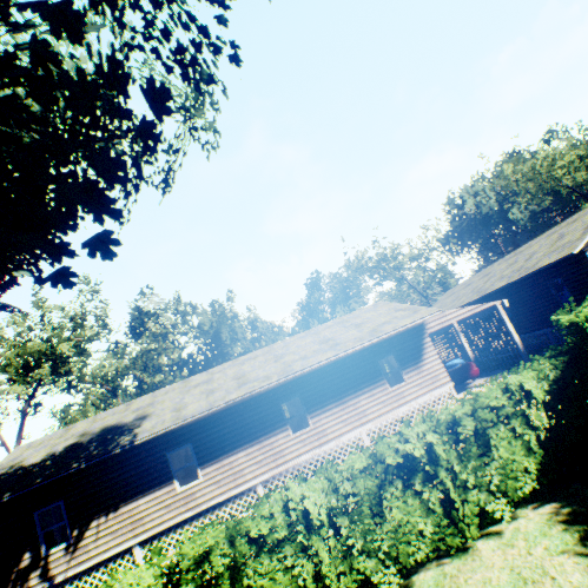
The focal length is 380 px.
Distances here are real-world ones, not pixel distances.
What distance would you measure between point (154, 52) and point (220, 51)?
1266mm

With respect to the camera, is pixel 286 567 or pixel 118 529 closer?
pixel 286 567

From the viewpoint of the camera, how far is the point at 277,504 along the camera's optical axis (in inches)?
270

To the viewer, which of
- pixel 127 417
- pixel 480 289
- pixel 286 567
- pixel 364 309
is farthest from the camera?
pixel 480 289

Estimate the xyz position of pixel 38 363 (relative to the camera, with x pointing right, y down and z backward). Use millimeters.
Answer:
(-19519, 5322, -30710)

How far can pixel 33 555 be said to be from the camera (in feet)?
49.2

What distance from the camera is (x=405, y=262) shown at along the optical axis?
59.0 meters

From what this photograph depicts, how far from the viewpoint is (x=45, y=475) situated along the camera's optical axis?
49.0 ft

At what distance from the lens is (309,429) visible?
669 inches

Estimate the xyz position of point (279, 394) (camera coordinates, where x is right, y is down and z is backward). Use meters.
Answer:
(-0.57, 4.54, -17.33)

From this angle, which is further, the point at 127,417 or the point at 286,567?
the point at 127,417

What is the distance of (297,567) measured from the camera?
6425mm

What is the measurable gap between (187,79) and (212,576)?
8249 millimetres

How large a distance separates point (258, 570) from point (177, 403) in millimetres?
12495

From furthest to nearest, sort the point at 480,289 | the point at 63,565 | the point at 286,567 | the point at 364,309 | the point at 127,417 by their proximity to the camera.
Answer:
1. the point at 480,289
2. the point at 364,309
3. the point at 127,417
4. the point at 63,565
5. the point at 286,567

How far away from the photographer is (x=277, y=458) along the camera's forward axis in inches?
652

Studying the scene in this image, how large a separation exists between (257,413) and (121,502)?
6118 mm

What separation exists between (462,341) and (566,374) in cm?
1714

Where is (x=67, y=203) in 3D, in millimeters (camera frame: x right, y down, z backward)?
(-4396, -1785, -7691)

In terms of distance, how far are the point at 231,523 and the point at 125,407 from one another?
16.2m

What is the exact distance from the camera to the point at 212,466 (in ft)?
53.5

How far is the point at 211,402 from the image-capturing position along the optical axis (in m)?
16.4

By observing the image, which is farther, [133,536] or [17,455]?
[17,455]
